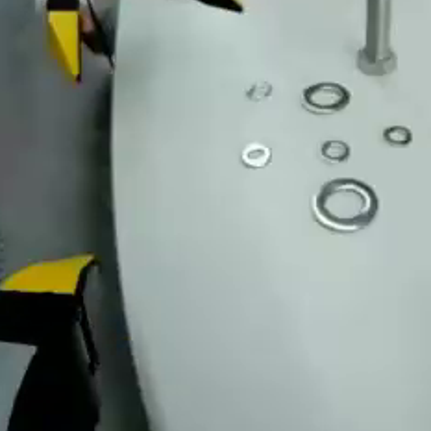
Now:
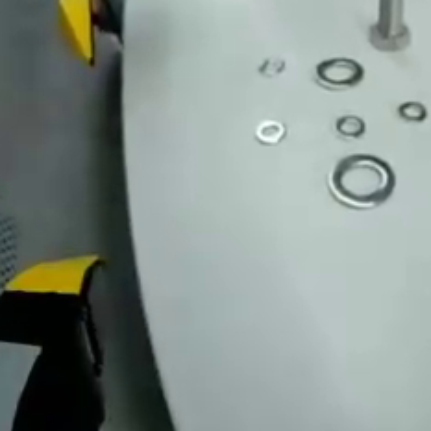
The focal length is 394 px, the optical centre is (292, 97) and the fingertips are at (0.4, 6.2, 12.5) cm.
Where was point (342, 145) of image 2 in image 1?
[326, 169]
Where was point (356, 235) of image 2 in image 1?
[342, 258]
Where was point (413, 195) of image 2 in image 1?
[398, 217]
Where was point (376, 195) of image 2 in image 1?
[359, 218]
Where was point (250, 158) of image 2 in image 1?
[236, 181]
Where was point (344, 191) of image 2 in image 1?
[328, 215]
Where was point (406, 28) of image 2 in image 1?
[392, 53]
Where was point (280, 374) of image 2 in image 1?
[264, 392]
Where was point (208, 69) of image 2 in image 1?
[196, 92]
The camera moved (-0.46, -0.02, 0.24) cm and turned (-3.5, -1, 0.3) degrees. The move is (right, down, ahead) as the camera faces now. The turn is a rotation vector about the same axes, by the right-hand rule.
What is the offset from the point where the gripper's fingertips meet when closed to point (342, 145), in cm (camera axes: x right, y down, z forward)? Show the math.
In image 1: (326, 169)
Lens distortion: small
Corrected for the turn = (326, 169) rotated by (3.5, 1, -0.3) degrees = (333, 144)
Shift in x = 333 - 342 = -9 px, too small to triangulate
Depth ~ 23.1 cm
Right of the camera = (x - centre x) * depth / focal length = (342 - 292) * 23.1 / 394 = 2.9 cm
Down from the camera = (y - centre y) * depth / focal length = (145 - 97) * 23.1 / 394 = 2.8 cm
Offset = (right, down, depth) - fingertips = (2.9, 2.8, 23.1) - (0.4, 6.2, 12.5) = (2.5, -3.4, 10.6) cm
Between the fingers? no
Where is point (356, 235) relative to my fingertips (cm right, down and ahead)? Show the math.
In image 1: (342, 258)
Lens distortion: too large to triangulate
Depth ~ 18.2 cm
Right of the camera ~ 3.1 cm
Down from the camera ~ 6.7 cm
Offset = (right, down, depth) - fingertips = (3.1, 6.7, 18.2) - (0.4, 6.2, 12.5) = (2.7, 0.5, 5.7) cm
Between the fingers? no
